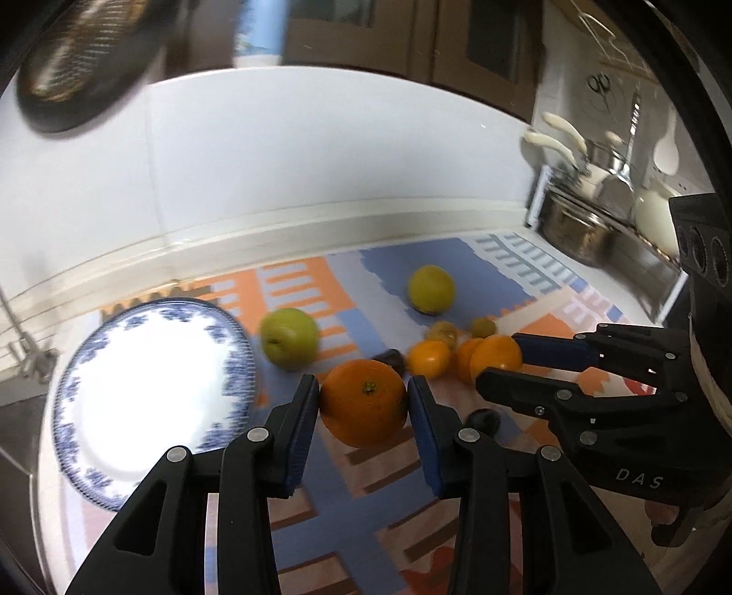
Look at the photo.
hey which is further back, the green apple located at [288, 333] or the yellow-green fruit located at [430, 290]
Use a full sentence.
Comparing the yellow-green fruit located at [430, 290] and the green apple located at [288, 333], the more distant object is the yellow-green fruit.
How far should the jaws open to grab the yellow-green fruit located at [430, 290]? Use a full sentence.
A grasp on the yellow-green fruit located at [430, 290] requires a jaw opening of about 47 mm.
